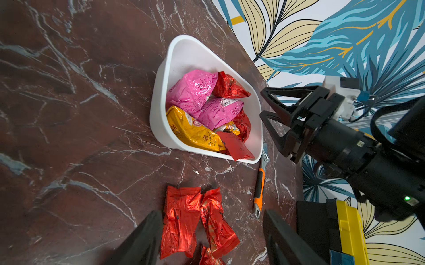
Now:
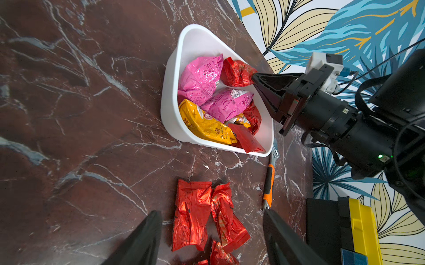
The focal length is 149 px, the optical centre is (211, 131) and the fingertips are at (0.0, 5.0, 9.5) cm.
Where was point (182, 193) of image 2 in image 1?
[170, 199]
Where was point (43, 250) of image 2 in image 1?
[22, 263]
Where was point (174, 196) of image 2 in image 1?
[163, 203]
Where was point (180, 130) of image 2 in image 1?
[167, 137]
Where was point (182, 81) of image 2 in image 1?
[177, 91]
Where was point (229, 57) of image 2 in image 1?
[222, 71]
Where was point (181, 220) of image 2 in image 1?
[170, 227]
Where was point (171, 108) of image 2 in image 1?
[159, 115]
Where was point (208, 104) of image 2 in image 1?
[198, 112]
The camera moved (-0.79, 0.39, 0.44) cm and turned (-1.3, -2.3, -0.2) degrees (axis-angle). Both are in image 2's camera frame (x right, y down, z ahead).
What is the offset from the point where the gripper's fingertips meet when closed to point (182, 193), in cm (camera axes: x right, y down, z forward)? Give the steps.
Same point in image 1: (170, 199)
Lens distortion: small
Corrected for the turn = (170, 199) rotated by (1.3, 2.3, 0.2) degrees = (177, 194)
Shift in x = 177 − 182 = -5 px, too small to triangulate
Depth ≈ 21.0 cm
Right of the camera ≈ -4.2 cm
Down from the camera ≈ 8.1 cm
From the fingertips = (right, down, depth) − fingertips = (-4.2, 8.1, 21.0) − (0.0, 5.0, 9.5) = (-4.2, 3.1, 11.5) cm
Between the fingers? no
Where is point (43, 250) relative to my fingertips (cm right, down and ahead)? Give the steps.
Same point in image 1: (22, 263)
Lens distortion: small
Corrected for the turn = (22, 263) rotated by (1.3, 2.3, 0.2) degrees = (40, 250)
Shift in x = 40 − 43 = -3 px, too small to triangulate
Depth ≈ 13.1 cm
Right of the camera ≈ -14.9 cm
Down from the camera ≈ 9.8 cm
From the fingertips = (right, down, depth) − fingertips = (-14.9, 9.8, 13.1) − (0.0, 5.0, 9.5) = (-14.9, 4.8, 3.6) cm
Between the fingers? no
